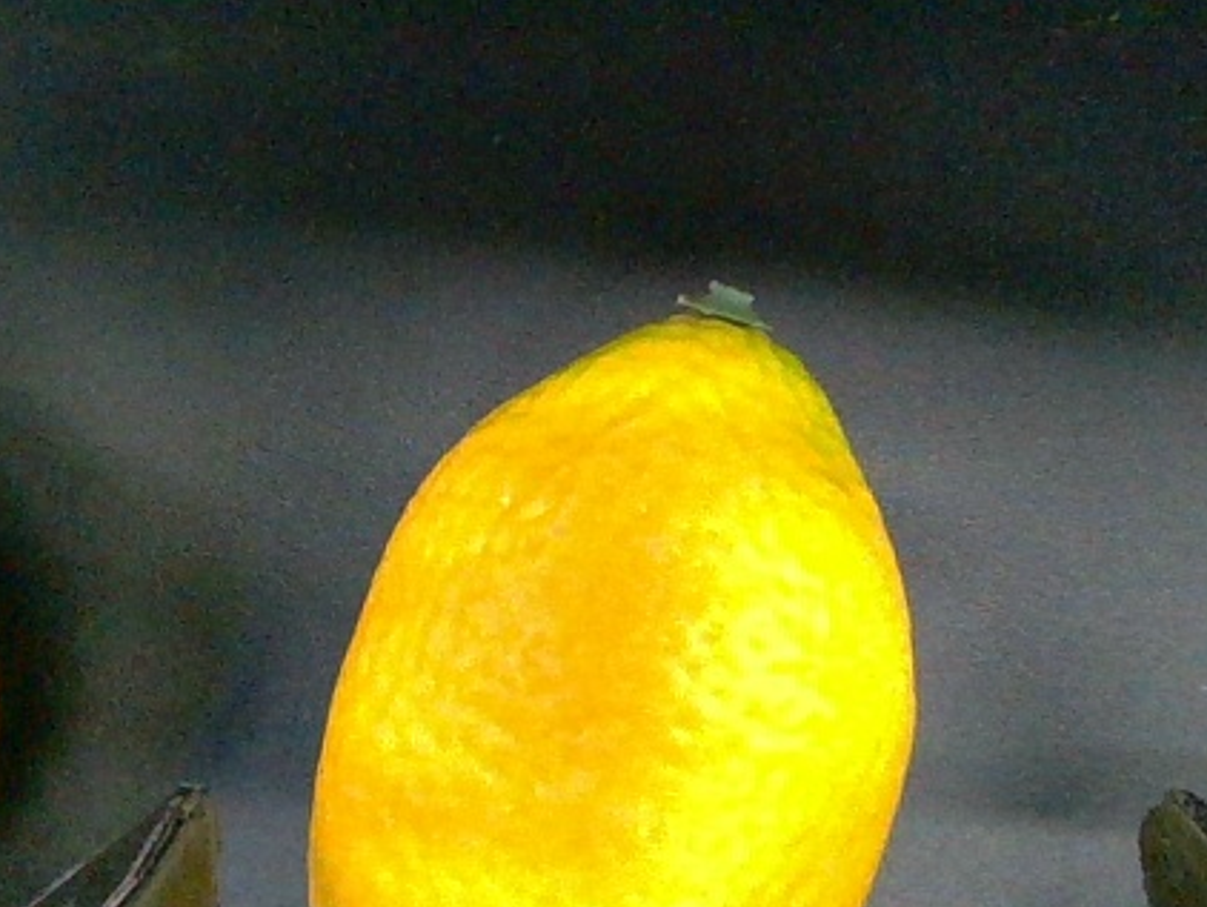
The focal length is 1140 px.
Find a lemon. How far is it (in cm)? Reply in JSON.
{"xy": [613, 739], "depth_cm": 9.3}
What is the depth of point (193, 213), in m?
0.142
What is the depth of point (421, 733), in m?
0.097
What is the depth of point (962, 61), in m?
0.134
